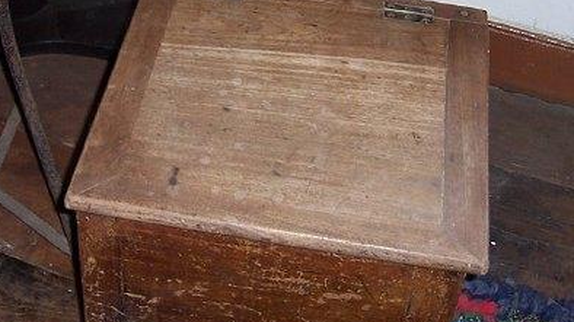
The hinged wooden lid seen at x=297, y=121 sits 2.056 m from the camera.
